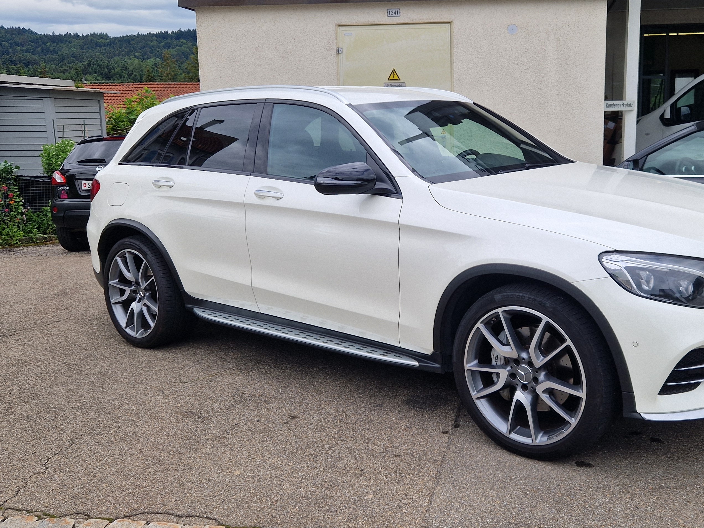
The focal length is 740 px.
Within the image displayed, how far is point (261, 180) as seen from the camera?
14.4 feet

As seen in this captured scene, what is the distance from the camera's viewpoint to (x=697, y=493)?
3.02m

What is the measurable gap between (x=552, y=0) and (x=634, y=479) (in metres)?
6.70

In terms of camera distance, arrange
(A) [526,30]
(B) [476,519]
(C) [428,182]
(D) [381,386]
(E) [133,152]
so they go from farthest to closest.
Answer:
(A) [526,30] > (E) [133,152] > (D) [381,386] > (C) [428,182] > (B) [476,519]

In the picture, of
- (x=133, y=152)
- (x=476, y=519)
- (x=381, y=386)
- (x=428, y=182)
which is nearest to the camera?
(x=476, y=519)

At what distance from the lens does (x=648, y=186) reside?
12.6ft

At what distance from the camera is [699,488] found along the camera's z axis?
305cm

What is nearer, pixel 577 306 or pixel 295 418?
pixel 577 306

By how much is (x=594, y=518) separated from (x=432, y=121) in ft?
7.86

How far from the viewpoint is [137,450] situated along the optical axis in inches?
148

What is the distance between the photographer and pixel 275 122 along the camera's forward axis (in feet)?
14.7

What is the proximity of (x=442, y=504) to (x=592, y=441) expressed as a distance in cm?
70

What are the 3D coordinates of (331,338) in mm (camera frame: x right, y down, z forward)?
(-105, 407, 4089)

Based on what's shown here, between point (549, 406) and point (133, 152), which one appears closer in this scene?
point (549, 406)

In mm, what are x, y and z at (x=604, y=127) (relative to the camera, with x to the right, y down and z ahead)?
(3408, -1845, 9579)

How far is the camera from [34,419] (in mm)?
4242

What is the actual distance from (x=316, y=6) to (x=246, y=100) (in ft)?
16.1

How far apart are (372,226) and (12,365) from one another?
2.86 metres

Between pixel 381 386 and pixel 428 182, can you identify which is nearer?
pixel 428 182

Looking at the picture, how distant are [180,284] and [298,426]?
4.94 ft

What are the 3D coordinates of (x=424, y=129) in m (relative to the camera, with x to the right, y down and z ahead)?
(0.42, -0.77, 4.17)

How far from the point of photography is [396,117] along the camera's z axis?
4.20 meters

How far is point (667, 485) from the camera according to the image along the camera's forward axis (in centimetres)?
310
